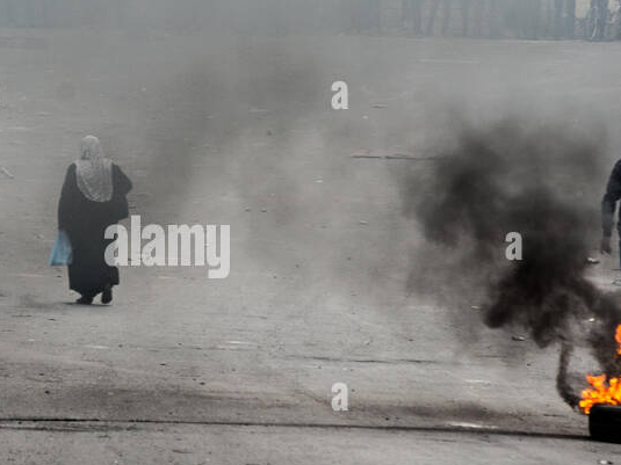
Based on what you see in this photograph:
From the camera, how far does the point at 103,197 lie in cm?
1330

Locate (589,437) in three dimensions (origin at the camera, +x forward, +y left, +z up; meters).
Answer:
(8.58, -1.39, -1.03)

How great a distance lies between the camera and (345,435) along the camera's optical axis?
8.10 meters

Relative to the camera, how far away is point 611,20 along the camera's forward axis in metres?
32.6

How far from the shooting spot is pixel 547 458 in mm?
7758

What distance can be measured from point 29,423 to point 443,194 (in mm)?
5686

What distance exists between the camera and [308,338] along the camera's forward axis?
39.7 ft

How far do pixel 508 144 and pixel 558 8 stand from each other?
18.0 meters

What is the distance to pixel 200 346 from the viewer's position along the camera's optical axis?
37.0 ft

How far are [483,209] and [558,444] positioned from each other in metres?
3.60

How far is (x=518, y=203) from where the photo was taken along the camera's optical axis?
11360 millimetres

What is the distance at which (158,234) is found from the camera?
54.4ft

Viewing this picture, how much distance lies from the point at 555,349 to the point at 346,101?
34.7 feet

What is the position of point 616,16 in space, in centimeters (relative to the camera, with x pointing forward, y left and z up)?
(3299, -579, 408)

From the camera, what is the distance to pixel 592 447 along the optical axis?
8241 mm

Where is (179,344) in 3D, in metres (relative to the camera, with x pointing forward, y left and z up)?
(11.26, 0.87, -0.75)

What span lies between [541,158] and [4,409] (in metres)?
5.25
